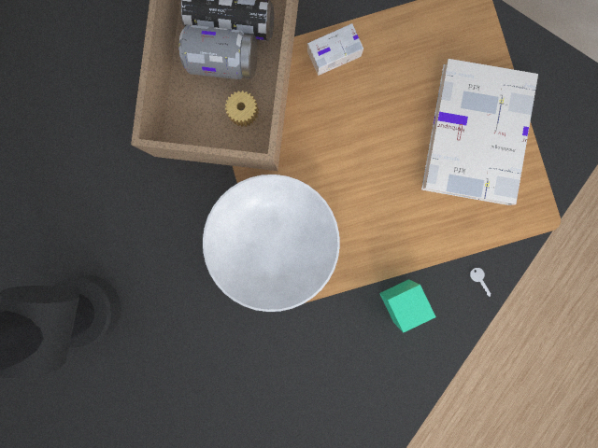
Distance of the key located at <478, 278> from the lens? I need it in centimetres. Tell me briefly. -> 52.6 cm.
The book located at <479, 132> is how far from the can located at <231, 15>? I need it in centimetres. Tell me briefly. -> ~41.2 cm
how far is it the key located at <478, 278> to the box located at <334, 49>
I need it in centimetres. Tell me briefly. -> approx 42.1 cm
